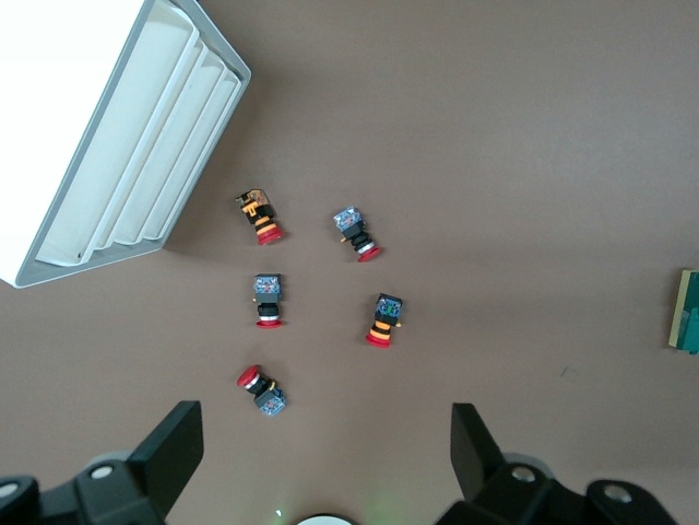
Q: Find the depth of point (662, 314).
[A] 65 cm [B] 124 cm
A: [A]
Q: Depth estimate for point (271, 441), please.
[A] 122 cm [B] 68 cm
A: [B]
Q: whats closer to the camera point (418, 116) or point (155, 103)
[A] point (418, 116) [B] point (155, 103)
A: [B]
